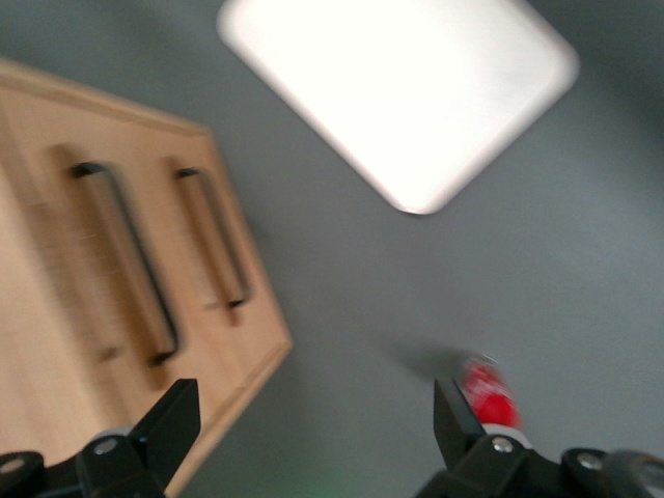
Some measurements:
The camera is 55 cm above the work surface.
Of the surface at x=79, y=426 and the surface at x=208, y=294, the surface at x=79, y=426 is higher.
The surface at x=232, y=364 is 16 cm above the work surface.
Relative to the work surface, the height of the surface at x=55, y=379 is 35 cm.
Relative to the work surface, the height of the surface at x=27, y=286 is 34 cm.
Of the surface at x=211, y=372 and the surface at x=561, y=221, the surface at x=561, y=221 is lower.
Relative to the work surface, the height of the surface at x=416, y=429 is 0 cm.
